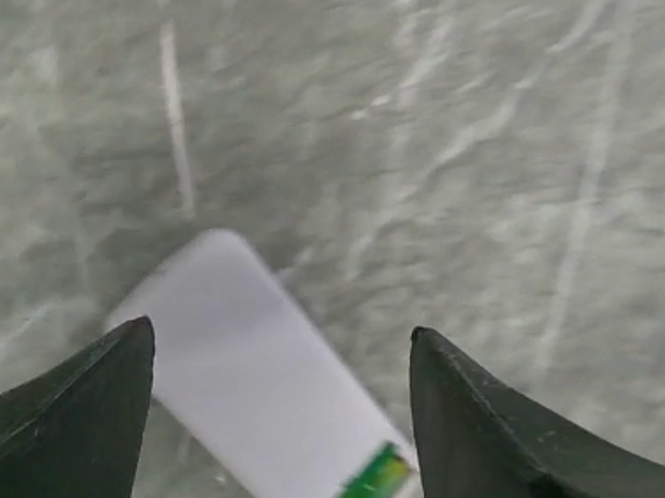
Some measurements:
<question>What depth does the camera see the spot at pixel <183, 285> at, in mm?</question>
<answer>Approximately 216 mm.</answer>
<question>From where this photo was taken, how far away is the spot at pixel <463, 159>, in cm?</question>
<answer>It's 28.1 cm away.</answer>
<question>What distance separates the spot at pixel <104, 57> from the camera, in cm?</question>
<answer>I'd estimate 20.9 cm.</answer>
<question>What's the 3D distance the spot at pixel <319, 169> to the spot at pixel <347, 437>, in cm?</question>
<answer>Estimated: 9.6 cm.</answer>
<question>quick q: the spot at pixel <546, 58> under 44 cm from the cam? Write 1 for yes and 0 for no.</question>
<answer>1</answer>
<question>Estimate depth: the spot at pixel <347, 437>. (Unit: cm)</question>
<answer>Approximately 24.6 cm.</answer>
